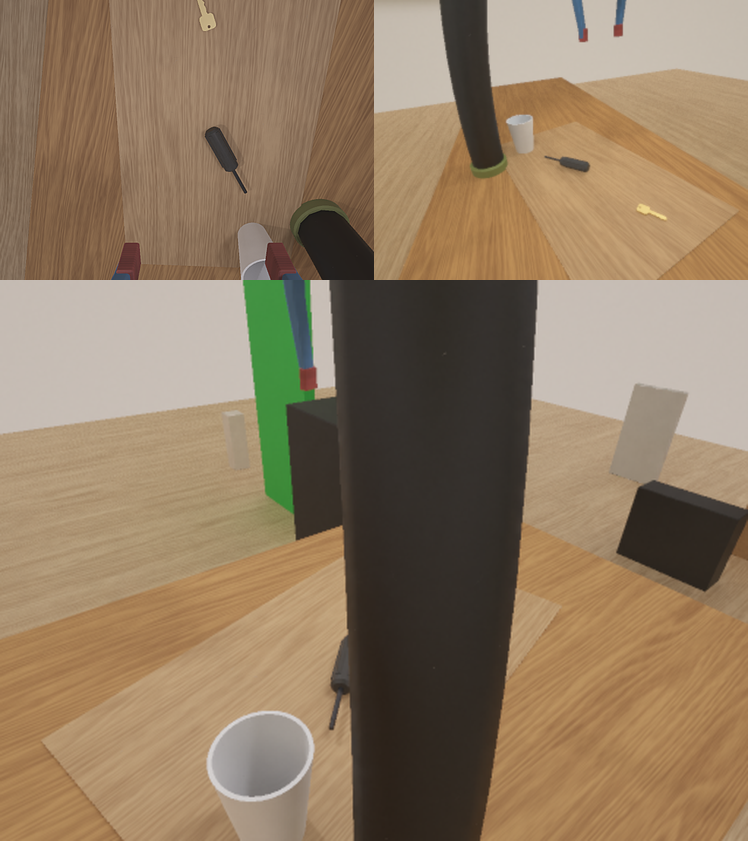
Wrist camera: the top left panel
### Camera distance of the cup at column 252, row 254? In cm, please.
approx. 39.1 centimetres

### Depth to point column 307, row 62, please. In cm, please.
approx. 37.4 centimetres

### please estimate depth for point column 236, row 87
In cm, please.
approx. 38.6 centimetres

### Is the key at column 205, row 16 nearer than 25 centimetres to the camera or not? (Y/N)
N

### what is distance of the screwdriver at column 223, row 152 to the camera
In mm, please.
approx. 395 millimetres

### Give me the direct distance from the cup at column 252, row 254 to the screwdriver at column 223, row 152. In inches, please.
approx. 6.0 inches

